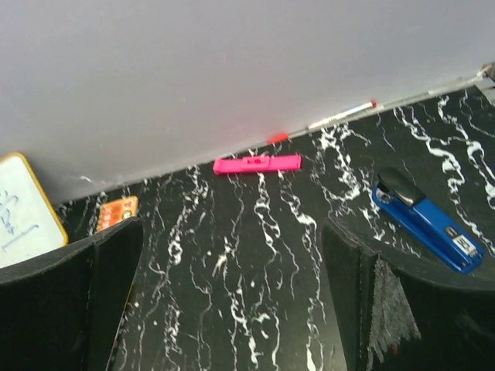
Suppose a depth-based mist overlay is applied to the picture. Which of the blue stapler or the red cap at [278, 138] would be hidden more by the mist?
the red cap
If a perception system reported the blue stapler's side relative to the gripper in the camera view with left and right swapped by a bug, which side would it report, right or left?
left
Suppose a fan blew on the blue stapler from the side that faces the centre of the picture. Which way would it get pushed, right or left?
right
Suppose the red cap at [278, 138] was the goal and the gripper had been traveling to the left as the camera sees it. Has it stopped short or overshot?
overshot
